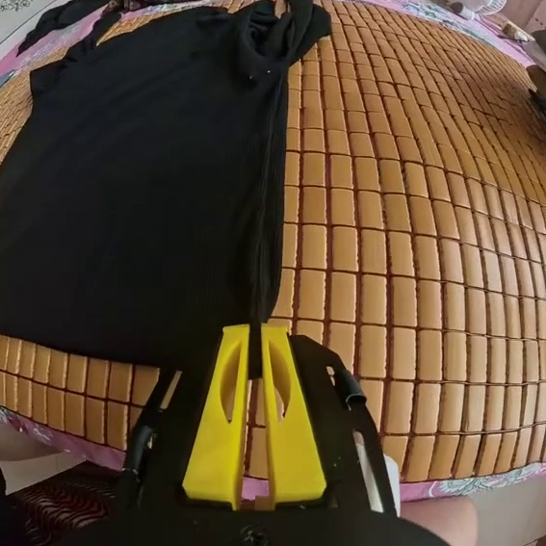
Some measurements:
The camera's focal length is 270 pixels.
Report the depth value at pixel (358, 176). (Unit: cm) 23.9 centimetres
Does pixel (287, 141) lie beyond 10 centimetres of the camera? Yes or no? yes
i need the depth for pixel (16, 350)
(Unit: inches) 7.6 inches
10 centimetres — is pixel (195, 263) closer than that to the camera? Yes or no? no
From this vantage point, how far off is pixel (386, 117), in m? 0.271 metres
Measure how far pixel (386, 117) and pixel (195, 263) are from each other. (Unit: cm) 26.2 centimetres
